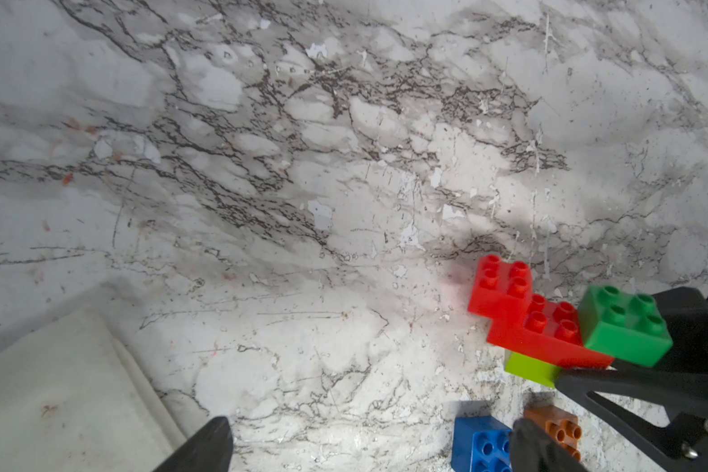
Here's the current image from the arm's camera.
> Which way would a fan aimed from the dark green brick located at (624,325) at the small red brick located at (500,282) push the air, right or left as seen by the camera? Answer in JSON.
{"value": "left"}
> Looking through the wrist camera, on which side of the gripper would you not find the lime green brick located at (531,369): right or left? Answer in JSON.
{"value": "left"}
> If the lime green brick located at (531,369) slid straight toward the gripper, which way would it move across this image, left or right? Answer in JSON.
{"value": "left"}
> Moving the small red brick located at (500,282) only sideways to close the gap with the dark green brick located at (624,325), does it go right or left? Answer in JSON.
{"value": "right"}
